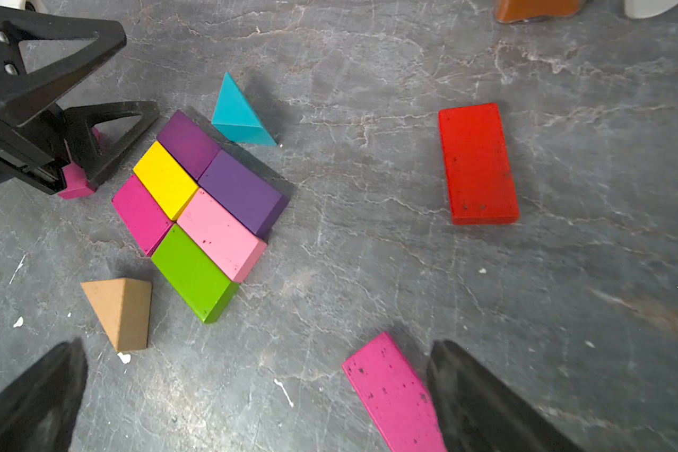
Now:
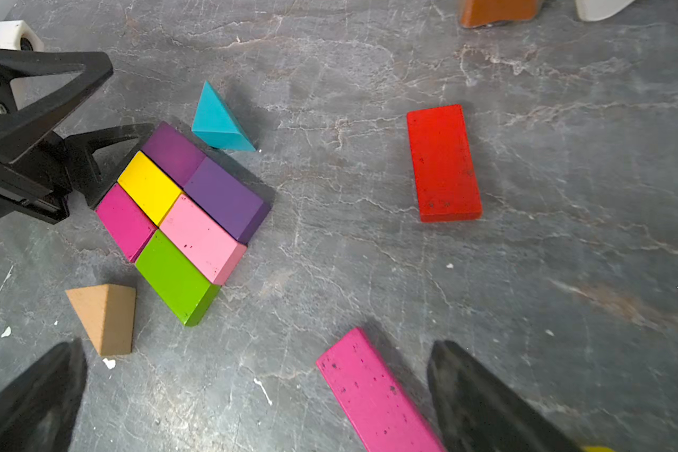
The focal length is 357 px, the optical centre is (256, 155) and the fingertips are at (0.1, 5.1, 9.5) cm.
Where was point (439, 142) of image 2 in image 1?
[474, 142]
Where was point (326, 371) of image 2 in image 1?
[352, 375]
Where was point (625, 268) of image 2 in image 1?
[672, 279]
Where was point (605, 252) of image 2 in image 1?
[650, 262]
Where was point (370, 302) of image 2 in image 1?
[397, 306]
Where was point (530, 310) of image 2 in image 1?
[569, 320]
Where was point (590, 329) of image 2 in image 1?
[634, 342]
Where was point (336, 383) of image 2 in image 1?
[363, 388]
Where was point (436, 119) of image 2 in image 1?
[470, 118]
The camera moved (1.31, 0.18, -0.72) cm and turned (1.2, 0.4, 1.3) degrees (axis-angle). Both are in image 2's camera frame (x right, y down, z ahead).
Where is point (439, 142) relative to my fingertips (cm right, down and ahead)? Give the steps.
In image 1: (474, 142)
Lens distortion: small
With the camera's turn undone = (474, 142) rotated by (-1.2, -0.4, -1.3) degrees = (470, 145)
Parallax in x = 470 - 439 = 31 px
Pixels from centre = 470 - 256 = 214 px
Depth = (focal length * move right - pixels from centre * move ahead) / parallax = (357 * 1.31 - 214 * (-0.72)) / 31 = (467.67 - (-154.08)) / 31 = 621.75 / 31 = 20.1 cm
Right of the camera = (x - centre x) * depth / focal length = (439 - 256) * 20.1 / 357 = 10.3 cm
Down from the camera = (y - centre y) * depth / focal length = (142 - 155) * 20.1 / 357 = -0.7 cm
Offset = (right, down, depth) - fingertips = (10.3, -0.7, 20.1) - (0.1, 5.1, 9.5) = (10.2, -5.8, 10.6) cm
Between the fingers? no
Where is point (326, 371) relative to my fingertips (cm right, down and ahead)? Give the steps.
In image 1: (352, 375)
Lens distortion: small
With the camera's turn undone = (352, 375) rotated by (-1.2, -0.4, -1.3) degrees = (356, 383)
Parallax in x = 356 - 326 = 30 px
Pixels from centre = 356 - 256 = 100 px
Depth = (focal length * move right - pixels from centre * move ahead) / parallax = (357 * 1.31 - 100 * (-0.72)) / 30 = (467.67 - (-72)) / 30 = 539.67 / 30 = 18.0 cm
Right of the camera ≈ 3.5 cm
Down from the camera ≈ 10.1 cm
Offset = (right, down, depth) - fingertips = (3.5, 10.1, 18.0) - (0.1, 5.1, 9.5) = (3.4, 5.0, 8.5) cm
Between the fingers? no
